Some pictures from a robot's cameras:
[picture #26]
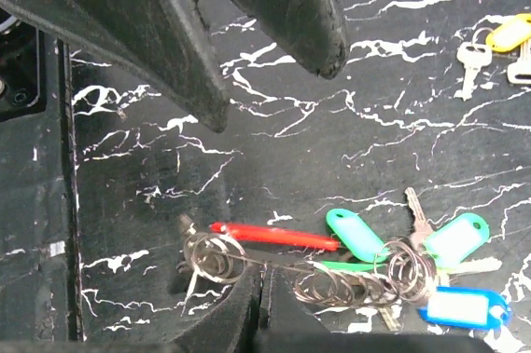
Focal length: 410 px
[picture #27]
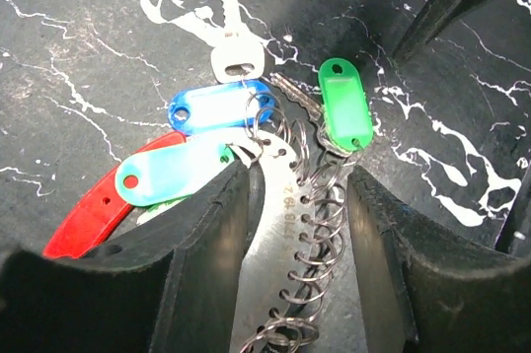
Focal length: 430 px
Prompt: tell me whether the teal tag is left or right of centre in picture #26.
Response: right

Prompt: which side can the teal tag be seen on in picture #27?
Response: left

